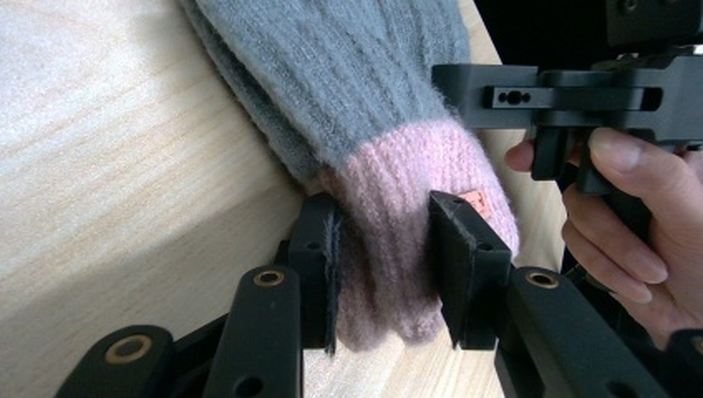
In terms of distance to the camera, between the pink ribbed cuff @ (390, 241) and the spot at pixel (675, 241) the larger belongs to the spot at pixel (675, 241).
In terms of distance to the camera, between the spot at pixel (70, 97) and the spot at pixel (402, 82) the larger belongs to the spot at pixel (402, 82).
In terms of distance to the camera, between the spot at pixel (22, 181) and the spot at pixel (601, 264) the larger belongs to the spot at pixel (601, 264).
